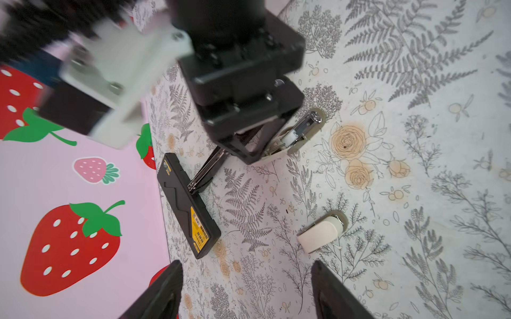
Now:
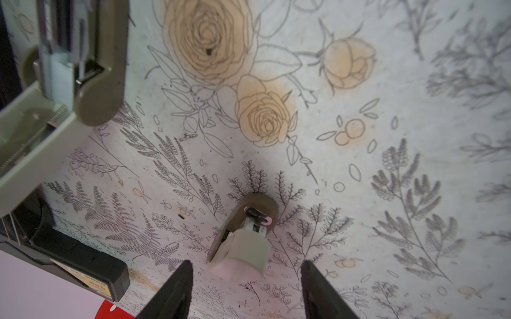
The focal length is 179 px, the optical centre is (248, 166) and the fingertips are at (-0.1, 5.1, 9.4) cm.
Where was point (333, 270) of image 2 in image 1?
[370, 289]
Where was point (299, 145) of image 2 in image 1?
[370, 193]
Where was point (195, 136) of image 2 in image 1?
[321, 173]
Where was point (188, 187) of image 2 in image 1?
[302, 195]
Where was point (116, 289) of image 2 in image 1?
[208, 246]
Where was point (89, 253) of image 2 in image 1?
[208, 215]
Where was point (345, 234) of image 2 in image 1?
[384, 257]
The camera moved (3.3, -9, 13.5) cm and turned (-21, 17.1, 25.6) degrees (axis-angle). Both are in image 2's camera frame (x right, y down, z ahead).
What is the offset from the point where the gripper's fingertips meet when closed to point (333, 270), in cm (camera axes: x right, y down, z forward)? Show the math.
In image 1: (370, 289)
Lens distortion: small
Without the rotation = (370, 289) rotated by (21, -17.1, -25.6) degrees = (314, 163)
Parallax in y = 163 - 270 = -107 px
Pixels from centre = 163 - 166 = -3 px
Depth = (focal length * move down - pixels from centre * move ahead) / parallax = (179 * (-9) - (-3) * 13.5) / (-107) = (-1611 - (-40.5)) / (-107) = -1570.5 / (-107) = 14.7 cm
Right of the camera: about 7.0 cm
Down from the camera: about 8.0 cm
Offset = (right, down, depth) - fingertips = (7.0, 8.0, 14.7) - (-0.1, 5.1, 9.4) = (7.1, 2.9, 5.3) cm
If I closed now, would that point be between the fingertips? no
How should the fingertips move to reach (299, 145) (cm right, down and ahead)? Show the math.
In image 1: (370, 193)
Lens distortion: small, but non-square pixels can throw off triangulation
Depth: about 9.2 cm
Right of the camera = (x - centre x) * depth / focal length = (299 - 248) * 9.2 / 179 = 2.6 cm
Down from the camera = (y - centre y) * depth / focal length = (145 - 166) * 9.2 / 179 = -1.1 cm
Offset = (right, down, depth) - fingertips = (2.6, -1.1, 9.2) - (-0.1, 5.1, 9.4) = (2.7, -6.2, -0.2) cm
If I closed now, would that point be between the fingertips? no
